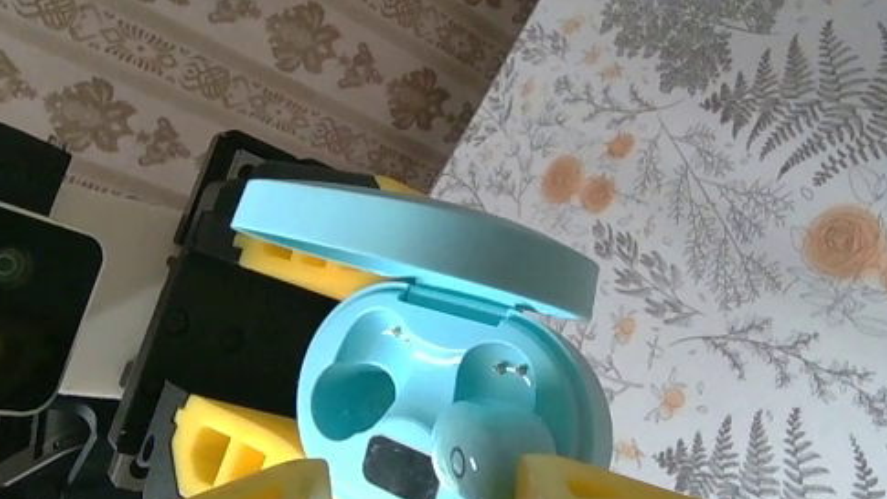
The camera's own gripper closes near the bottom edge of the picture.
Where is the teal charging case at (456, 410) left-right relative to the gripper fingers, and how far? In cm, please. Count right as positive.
0.5
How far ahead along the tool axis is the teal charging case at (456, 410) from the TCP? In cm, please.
1.8
